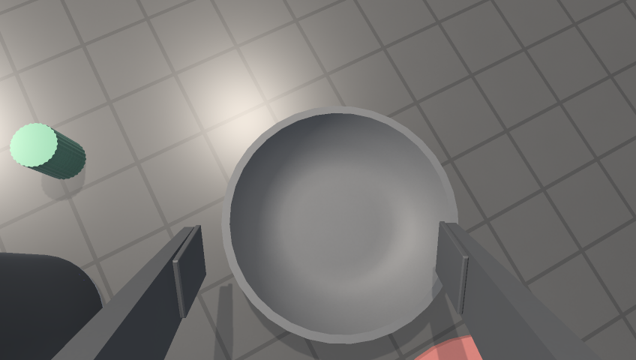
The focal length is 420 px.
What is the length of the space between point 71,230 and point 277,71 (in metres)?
0.109

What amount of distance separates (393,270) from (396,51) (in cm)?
10.0

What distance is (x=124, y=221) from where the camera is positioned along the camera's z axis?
0.174 metres

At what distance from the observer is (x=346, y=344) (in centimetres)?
16.9

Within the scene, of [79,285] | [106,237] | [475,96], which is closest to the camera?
[79,285]

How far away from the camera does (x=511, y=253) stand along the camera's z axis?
0.180 meters

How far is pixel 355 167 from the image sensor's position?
0.179m

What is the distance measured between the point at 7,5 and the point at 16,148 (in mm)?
81

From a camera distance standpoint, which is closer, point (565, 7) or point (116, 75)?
point (116, 75)

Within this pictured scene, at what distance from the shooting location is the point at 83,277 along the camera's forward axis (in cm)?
15.9

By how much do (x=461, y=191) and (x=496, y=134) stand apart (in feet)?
0.104

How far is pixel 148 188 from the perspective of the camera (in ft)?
0.581

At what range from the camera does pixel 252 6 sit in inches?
7.77

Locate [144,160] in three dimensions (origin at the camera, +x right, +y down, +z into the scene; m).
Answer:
(-0.074, -0.008, 0.179)

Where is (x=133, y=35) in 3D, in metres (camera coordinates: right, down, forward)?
(-0.083, -0.065, 0.191)

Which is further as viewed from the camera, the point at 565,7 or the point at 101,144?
the point at 565,7

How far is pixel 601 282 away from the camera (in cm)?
18.0
